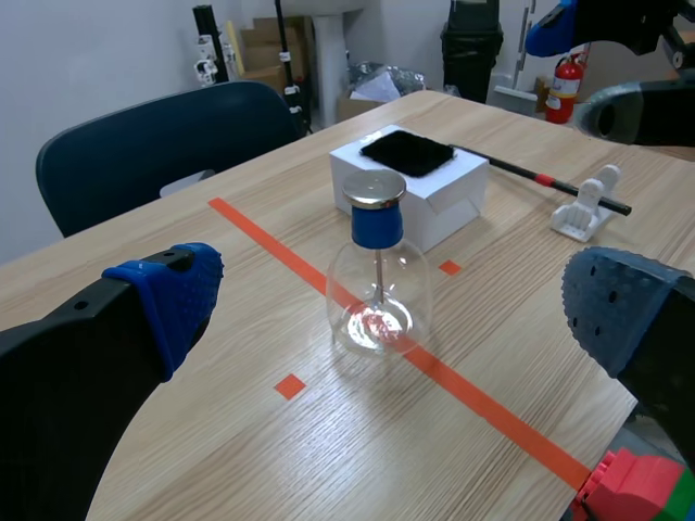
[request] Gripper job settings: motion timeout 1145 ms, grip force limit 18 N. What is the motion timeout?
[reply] The motion timeout is 1145 ms.
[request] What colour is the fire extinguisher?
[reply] The fire extinguisher is red.
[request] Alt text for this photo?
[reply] Robot grippers surround a clear glass vessel with a blue neck on a wooden table marked with orange tape.
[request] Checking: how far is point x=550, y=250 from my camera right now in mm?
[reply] Around 485 mm.
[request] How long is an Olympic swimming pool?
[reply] An Olympic swimming pool is 50 metres long.
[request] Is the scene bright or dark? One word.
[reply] Bright
